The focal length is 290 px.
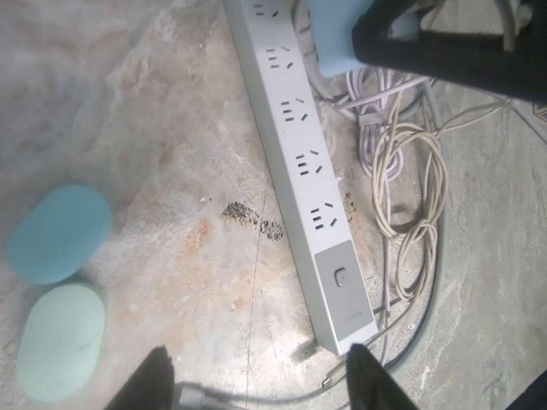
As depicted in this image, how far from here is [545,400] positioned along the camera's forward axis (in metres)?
0.37

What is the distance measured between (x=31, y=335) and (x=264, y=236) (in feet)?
0.53

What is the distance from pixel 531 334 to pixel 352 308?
305 millimetres

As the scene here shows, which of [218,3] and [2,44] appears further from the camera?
[218,3]

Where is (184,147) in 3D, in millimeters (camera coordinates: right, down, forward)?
(-71, -43, 222)

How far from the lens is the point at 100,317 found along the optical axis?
6.74 inches

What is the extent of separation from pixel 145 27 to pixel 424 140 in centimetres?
30.3

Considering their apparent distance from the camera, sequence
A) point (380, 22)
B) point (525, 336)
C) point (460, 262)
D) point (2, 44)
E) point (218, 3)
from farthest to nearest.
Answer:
point (525, 336) → point (460, 262) → point (218, 3) → point (2, 44) → point (380, 22)

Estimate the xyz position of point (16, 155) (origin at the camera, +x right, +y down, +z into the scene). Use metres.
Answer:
(-0.171, -0.031, 0.179)

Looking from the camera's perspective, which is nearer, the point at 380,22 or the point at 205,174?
the point at 380,22

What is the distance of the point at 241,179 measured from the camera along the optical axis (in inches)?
9.39

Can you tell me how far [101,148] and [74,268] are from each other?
0.08 meters

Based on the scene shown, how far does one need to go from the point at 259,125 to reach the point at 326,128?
0.07 meters

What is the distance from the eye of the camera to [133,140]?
0.681 ft

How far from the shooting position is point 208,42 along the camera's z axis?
9.40 inches

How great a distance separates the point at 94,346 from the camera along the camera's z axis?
16.8 centimetres

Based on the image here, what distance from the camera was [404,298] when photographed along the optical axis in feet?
0.99

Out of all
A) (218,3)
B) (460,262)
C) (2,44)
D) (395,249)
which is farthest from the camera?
(460,262)

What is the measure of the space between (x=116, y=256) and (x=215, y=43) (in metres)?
0.18

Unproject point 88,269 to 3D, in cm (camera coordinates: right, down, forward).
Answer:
(-12.6, 4.1, 18.9)

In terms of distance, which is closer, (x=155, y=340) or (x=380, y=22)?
(x=380, y=22)

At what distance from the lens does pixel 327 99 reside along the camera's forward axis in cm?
28.5

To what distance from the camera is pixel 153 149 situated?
21.2cm
